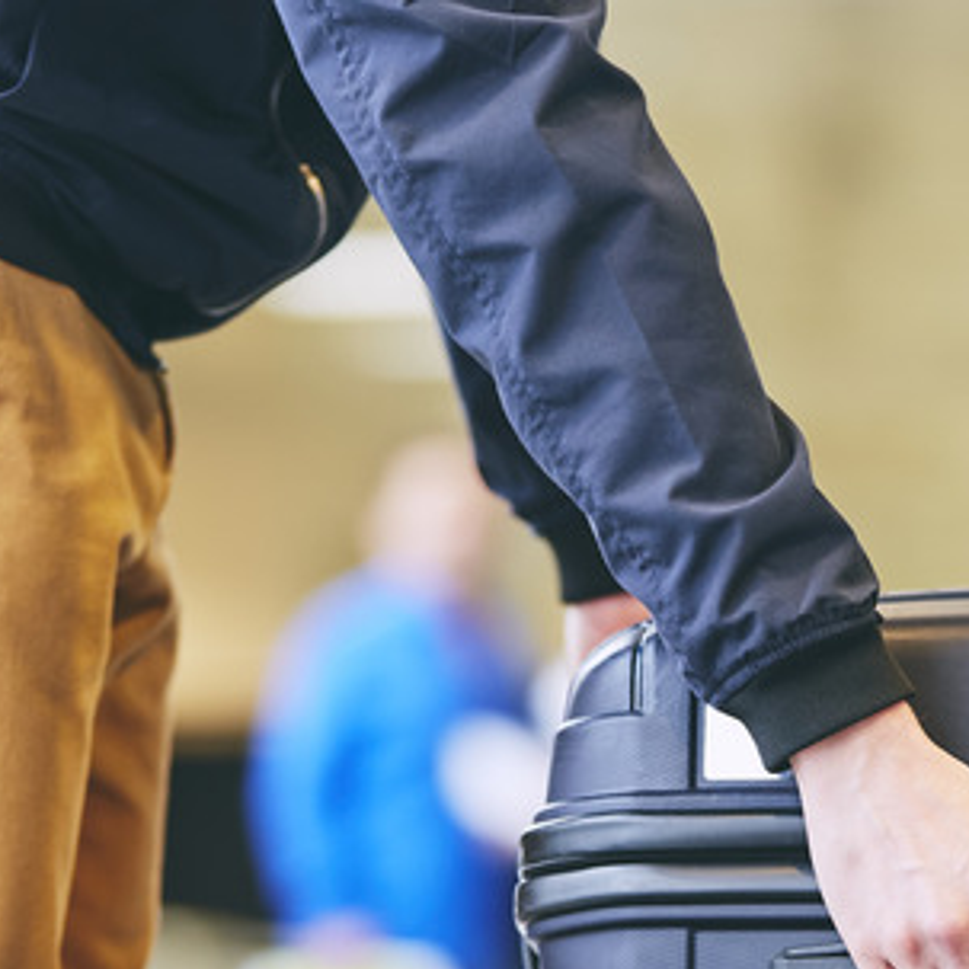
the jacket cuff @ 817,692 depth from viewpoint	156.6 centimetres
